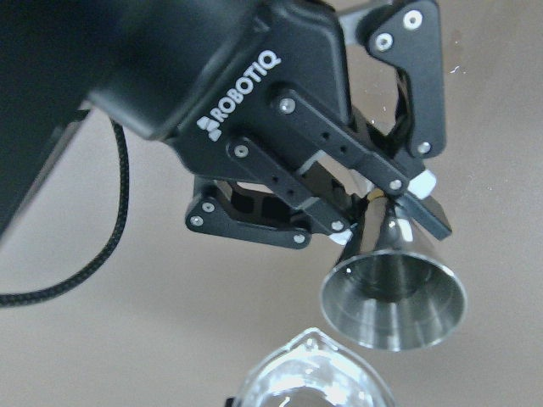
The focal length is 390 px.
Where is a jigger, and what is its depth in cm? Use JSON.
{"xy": [394, 292], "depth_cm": 15.8}
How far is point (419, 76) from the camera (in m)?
0.132
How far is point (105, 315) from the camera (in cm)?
56.6
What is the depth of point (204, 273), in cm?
49.7
